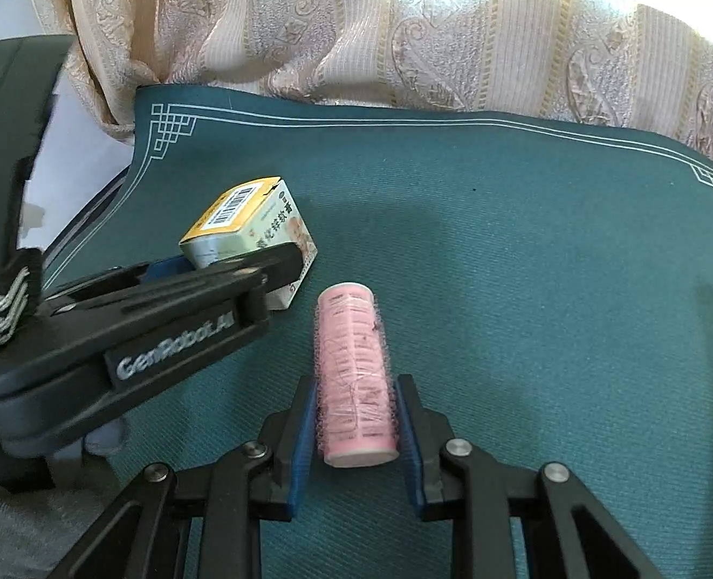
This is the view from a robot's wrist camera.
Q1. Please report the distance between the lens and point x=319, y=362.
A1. ~123 millimeters

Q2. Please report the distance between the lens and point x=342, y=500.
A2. ~104 millimeters

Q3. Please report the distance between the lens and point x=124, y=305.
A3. ~65 millimeters

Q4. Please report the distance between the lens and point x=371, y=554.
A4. ~88 millimeters

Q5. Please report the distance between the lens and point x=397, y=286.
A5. ~167 millimeters

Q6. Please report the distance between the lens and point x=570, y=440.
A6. ~98 millimeters

